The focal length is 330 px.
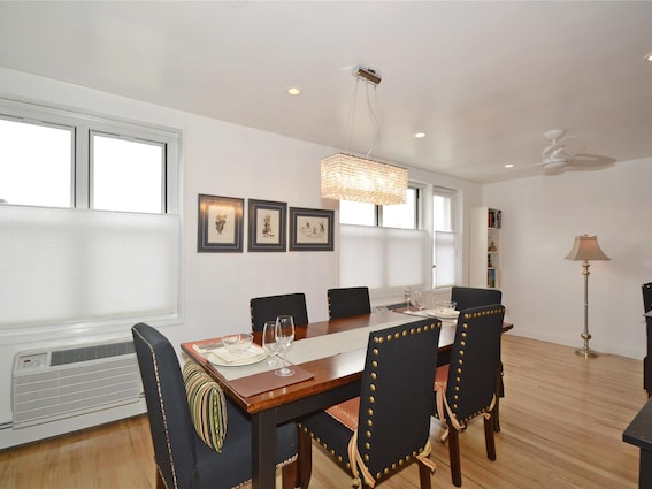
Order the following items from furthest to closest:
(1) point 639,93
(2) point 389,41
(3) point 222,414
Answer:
(1) point 639,93
(2) point 389,41
(3) point 222,414

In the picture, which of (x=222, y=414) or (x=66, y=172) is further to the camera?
(x=66, y=172)

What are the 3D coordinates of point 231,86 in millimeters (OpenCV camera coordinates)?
(-679, -1131, 2378)

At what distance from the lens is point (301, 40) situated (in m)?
1.85

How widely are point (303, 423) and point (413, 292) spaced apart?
1698mm

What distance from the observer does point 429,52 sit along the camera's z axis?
6.45ft

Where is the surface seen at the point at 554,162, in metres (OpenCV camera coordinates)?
(2.16, -0.77, 3.19)

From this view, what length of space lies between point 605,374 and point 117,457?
4.73 m

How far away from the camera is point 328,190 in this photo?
2249 mm

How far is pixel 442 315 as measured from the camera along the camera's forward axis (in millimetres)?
2697

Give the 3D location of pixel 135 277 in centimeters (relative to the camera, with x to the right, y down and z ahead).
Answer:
(-156, 27, 270)

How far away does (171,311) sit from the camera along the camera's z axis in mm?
2873

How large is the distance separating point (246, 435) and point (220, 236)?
6.10 feet

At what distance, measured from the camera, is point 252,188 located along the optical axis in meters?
3.22

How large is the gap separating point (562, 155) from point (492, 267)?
2.79 m

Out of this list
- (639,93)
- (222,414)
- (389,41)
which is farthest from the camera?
(639,93)

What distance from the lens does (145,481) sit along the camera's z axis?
6.40ft

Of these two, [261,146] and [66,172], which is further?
[261,146]

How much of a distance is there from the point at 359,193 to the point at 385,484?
179cm

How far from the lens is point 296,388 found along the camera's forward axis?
1.39 meters

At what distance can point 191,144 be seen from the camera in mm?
2854

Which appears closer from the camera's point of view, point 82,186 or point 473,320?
point 473,320

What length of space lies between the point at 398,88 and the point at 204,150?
171cm
